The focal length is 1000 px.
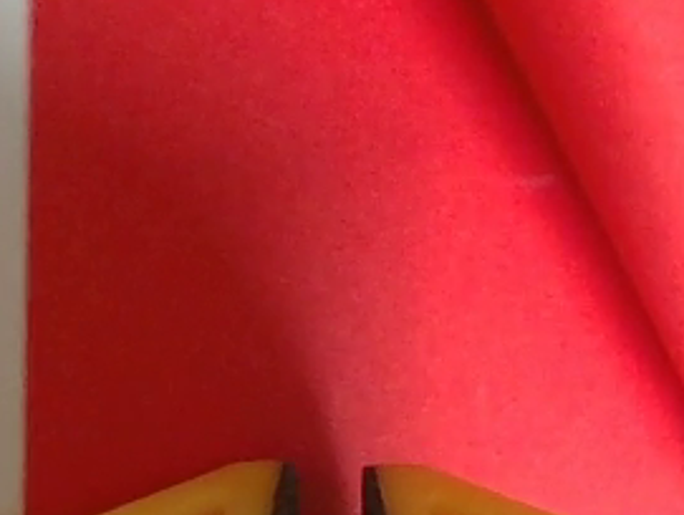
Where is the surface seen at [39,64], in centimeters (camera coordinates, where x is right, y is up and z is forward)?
(-2.4, 1.5, 7.6)

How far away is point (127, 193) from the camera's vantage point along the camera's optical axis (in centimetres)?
8.2

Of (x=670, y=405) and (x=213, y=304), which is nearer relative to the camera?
(x=213, y=304)

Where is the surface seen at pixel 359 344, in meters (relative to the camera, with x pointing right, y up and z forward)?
(0.002, -0.008, 0.097)

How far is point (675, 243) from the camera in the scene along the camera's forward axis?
0.101 meters

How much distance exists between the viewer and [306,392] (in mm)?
96

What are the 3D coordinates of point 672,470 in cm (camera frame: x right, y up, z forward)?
(3.9, -2.5, 12.2)

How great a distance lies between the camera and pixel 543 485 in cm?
11.4

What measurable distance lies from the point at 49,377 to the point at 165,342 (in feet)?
0.033

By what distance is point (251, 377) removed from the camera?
9.2 cm

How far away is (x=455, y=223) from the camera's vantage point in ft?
0.323

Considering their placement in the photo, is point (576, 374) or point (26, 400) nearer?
point (26, 400)

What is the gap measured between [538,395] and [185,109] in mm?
51

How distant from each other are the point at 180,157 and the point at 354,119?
17 millimetres

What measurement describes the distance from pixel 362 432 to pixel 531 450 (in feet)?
0.072

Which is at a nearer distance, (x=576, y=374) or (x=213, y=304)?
(x=213, y=304)

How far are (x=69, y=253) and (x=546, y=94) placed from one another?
0.047 m

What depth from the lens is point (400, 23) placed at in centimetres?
9.0

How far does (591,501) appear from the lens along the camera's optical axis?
0.388 feet

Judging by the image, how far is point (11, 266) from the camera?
0.261 feet
